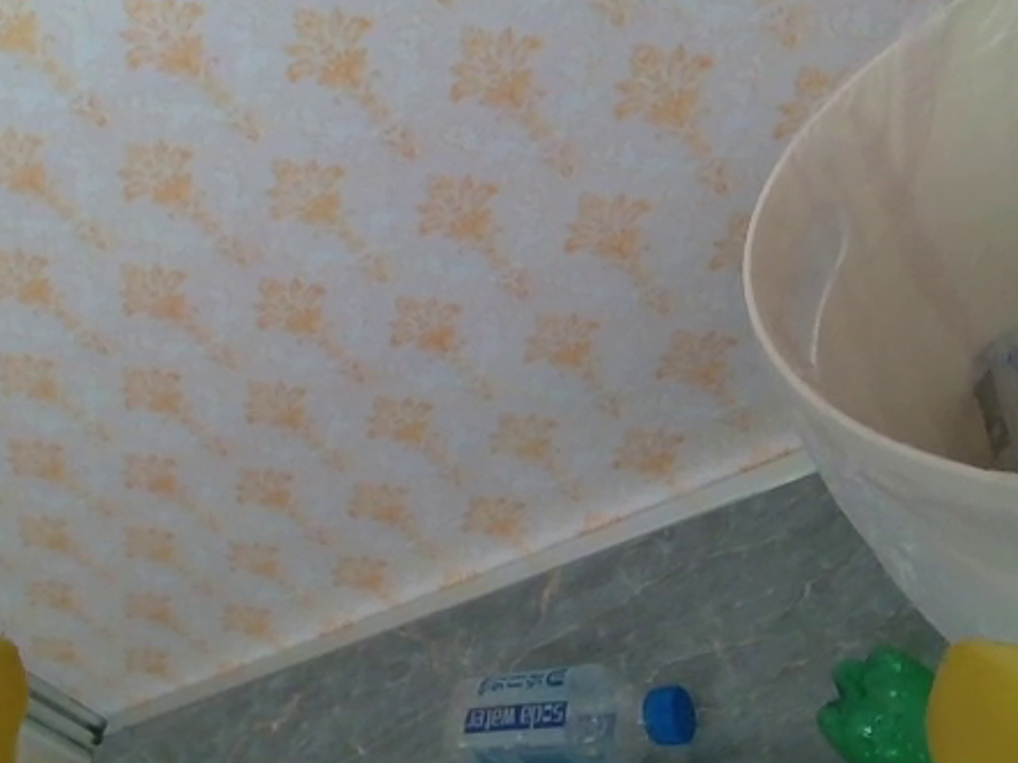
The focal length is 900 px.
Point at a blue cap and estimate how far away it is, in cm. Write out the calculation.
Pixel: (669, 718)
Edge pixels: (665, 686), (673, 745)
Span in pixels = √((673 - 665)² + (745 - 686)²) = 60 px
Actual span ≈ 3.2 cm
Depth = focal length × actual span / span in pixels = 900 × 3.2 / 60 = 48.0 cm
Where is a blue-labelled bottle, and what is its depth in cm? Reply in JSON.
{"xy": [568, 720], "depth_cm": 53.6}
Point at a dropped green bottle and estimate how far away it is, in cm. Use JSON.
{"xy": [869, 725], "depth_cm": 43.3}
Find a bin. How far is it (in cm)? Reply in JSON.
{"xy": [1003, 178], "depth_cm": 39.2}
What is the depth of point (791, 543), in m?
0.593
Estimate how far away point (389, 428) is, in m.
0.685
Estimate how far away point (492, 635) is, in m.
0.699
